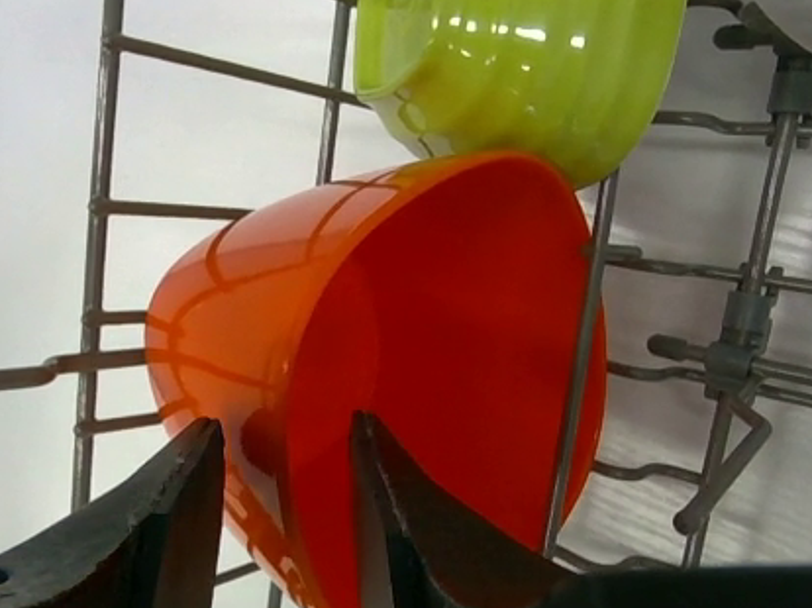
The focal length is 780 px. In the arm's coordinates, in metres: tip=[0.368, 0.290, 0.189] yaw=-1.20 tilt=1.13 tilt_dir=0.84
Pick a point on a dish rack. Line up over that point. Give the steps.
Dish rack: pixel (734, 367)
Going straight down, the gripper lands at: (286, 429)
Gap right in the image ~ 0.045 m
Gap up in the image ~ 0.010 m
Image right, in the arm's axes = (cos(yaw), sin(yaw)) = (cos(-1.20), sin(-1.20)) = (0.362, -0.932)
Image up, in the arm's axes = (-sin(yaw), cos(yaw)) = (0.932, 0.362)
Move = gap right * image right + gap up * image up = 0.045 * (0.362, -0.932) + 0.010 * (0.932, 0.362) = (0.026, -0.038) m
Target = tip + move = (0.368, 0.290) + (0.026, -0.038) = (0.394, 0.252) m
Distance to move = sqrt(0.026**2 + (-0.038)**2) = 0.046 m
Lined up to begin with (within 0.02 m)? 0.046 >= 0.02, so no
